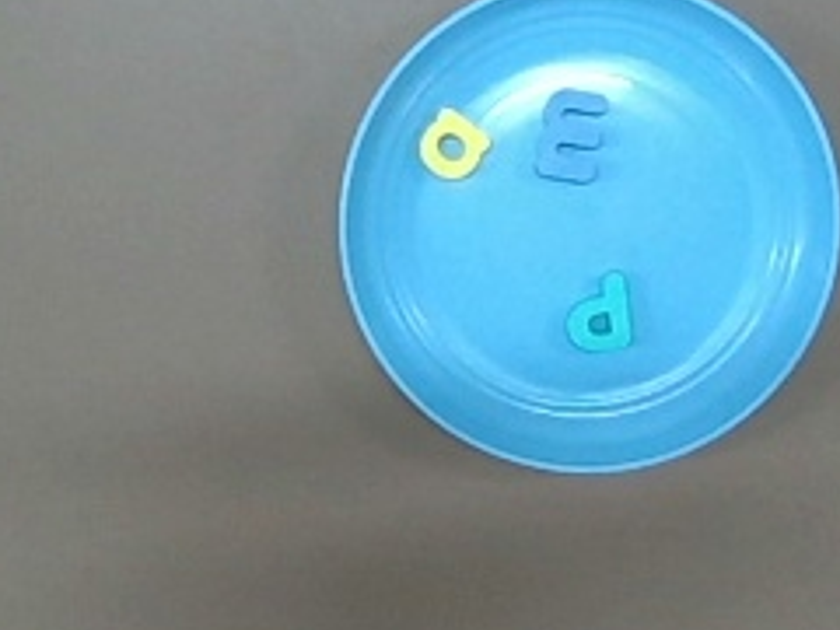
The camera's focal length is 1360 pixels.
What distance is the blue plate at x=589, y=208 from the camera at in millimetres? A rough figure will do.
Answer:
549 mm.
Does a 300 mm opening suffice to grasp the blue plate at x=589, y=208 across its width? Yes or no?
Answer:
Yes.
